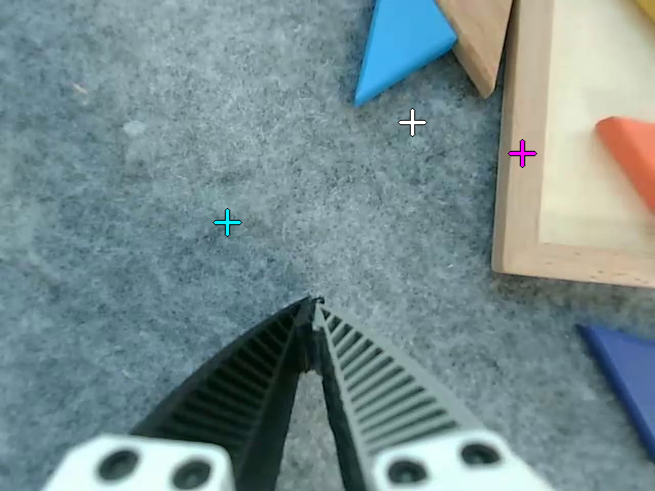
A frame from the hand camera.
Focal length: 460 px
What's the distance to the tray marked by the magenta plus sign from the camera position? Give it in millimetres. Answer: ~130 millimeters
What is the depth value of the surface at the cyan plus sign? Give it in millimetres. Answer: ~135 millimeters
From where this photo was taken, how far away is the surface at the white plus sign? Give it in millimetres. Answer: ~138 millimeters
